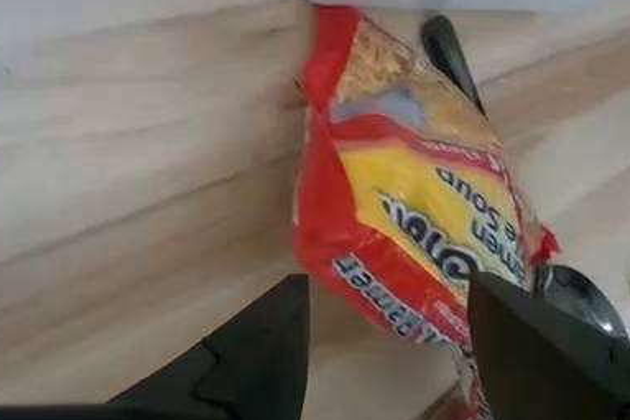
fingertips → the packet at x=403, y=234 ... 4 cm
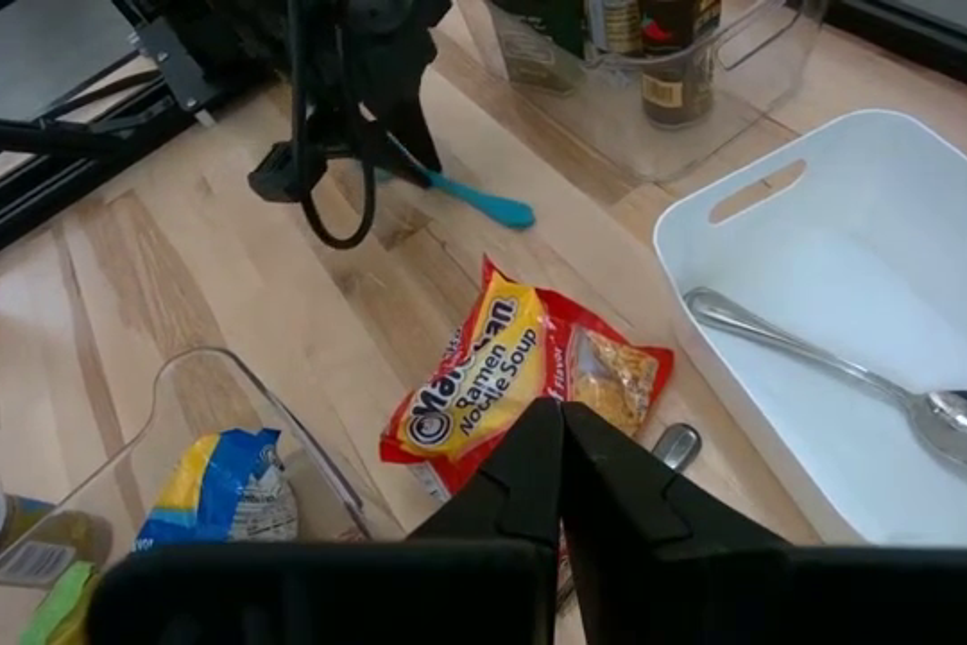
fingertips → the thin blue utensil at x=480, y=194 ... 34 cm
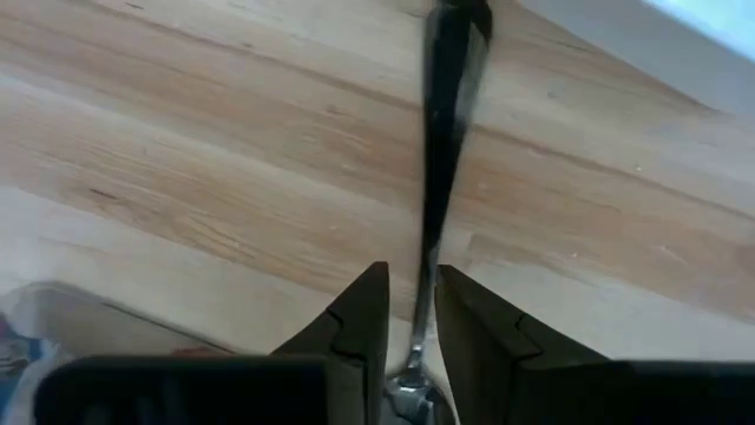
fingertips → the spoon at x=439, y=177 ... 4 cm
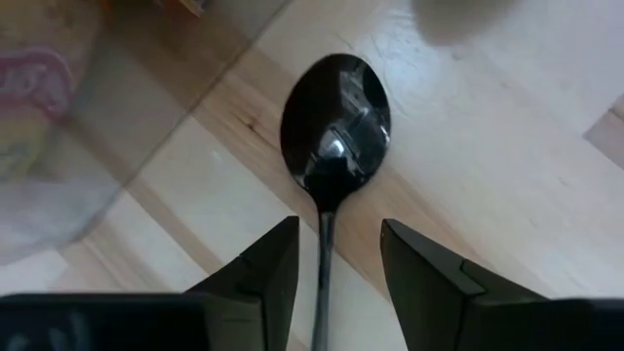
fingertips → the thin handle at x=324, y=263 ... 2 cm
